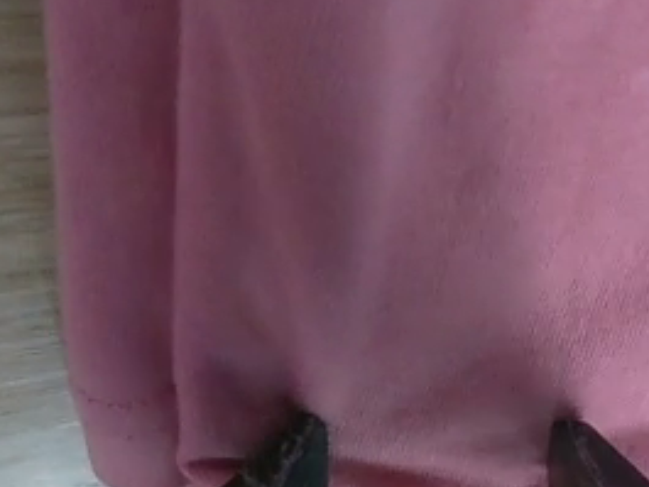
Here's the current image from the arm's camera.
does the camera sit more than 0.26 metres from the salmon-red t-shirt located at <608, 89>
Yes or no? no
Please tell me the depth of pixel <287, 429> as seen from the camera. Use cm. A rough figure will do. 13 centimetres or so.
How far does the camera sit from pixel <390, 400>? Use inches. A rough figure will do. Approximately 6 inches.
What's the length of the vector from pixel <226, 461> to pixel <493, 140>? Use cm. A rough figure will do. About 6 centimetres, straight-line.
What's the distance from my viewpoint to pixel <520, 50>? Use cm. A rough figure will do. Somewhere near 12 centimetres.
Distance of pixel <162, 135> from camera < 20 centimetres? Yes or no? yes
